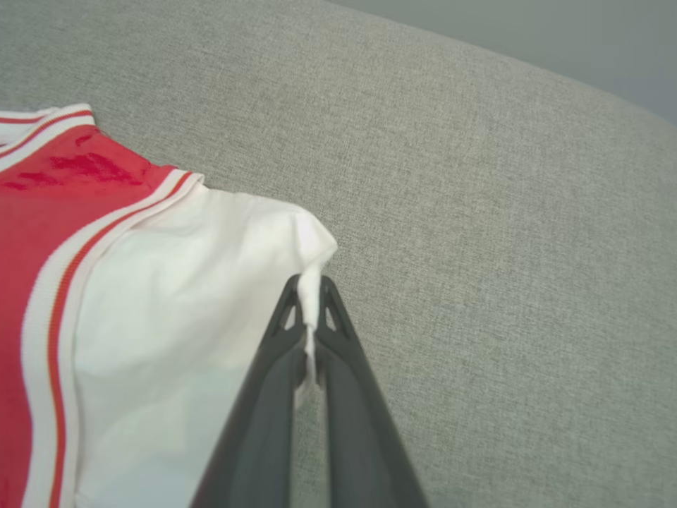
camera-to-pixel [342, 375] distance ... 71 mm
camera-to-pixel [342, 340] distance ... 79 mm
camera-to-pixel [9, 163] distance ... 141 mm
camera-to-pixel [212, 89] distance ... 189 mm
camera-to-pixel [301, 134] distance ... 191 mm
